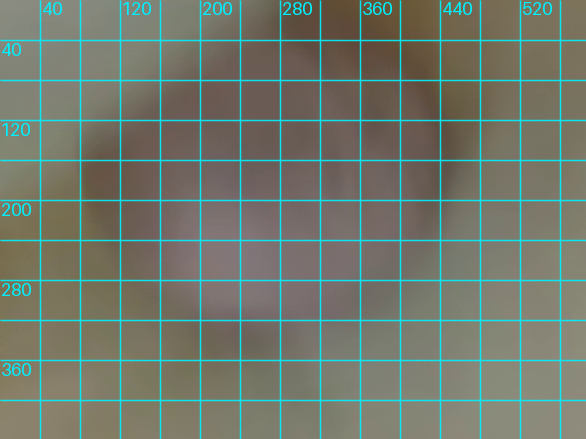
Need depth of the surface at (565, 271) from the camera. Approximately 25.5 cm.
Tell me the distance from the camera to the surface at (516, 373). Approximately 25.2 cm.
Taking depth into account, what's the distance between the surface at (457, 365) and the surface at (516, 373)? Approximately 1.2 cm.
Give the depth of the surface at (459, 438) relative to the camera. Approximately 25.1 cm.
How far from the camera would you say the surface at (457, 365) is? Approximately 25.5 cm.
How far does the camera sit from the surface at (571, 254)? Approximately 25.6 cm.
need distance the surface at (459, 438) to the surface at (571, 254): Approximately 4.6 cm.
